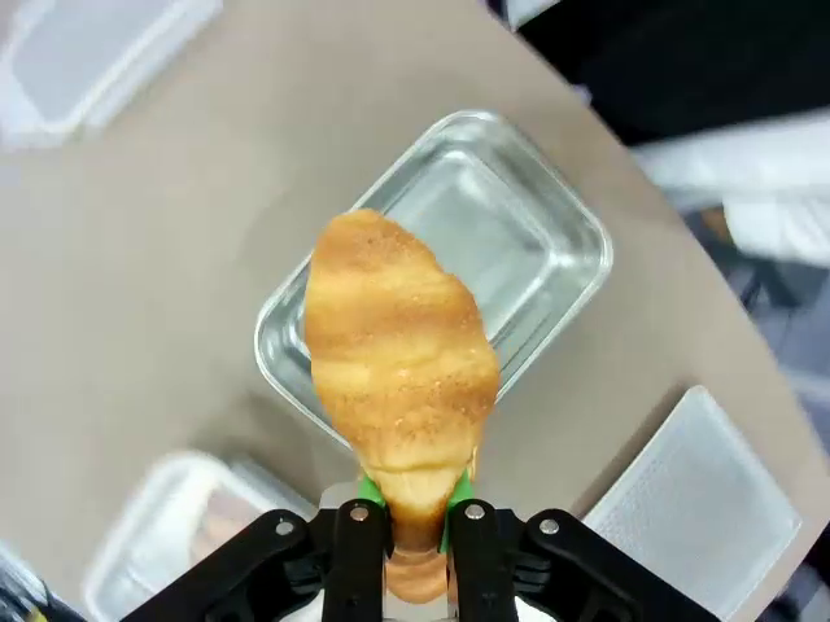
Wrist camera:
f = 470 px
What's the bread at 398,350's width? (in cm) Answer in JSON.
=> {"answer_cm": 4.4}
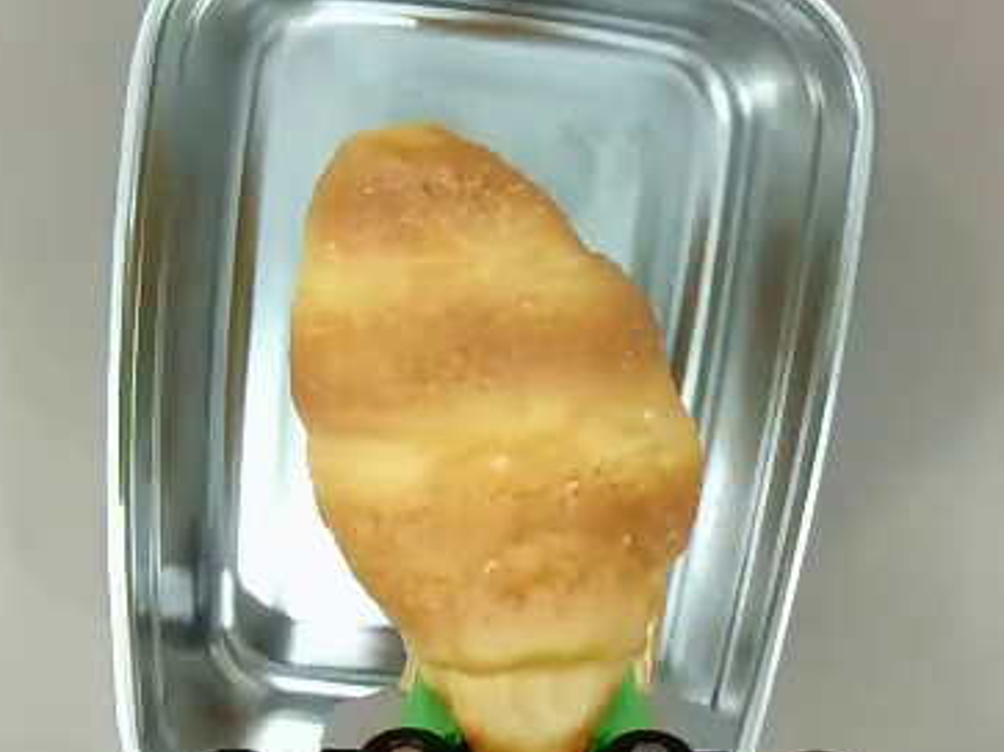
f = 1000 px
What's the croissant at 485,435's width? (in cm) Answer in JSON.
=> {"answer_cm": 4.4}
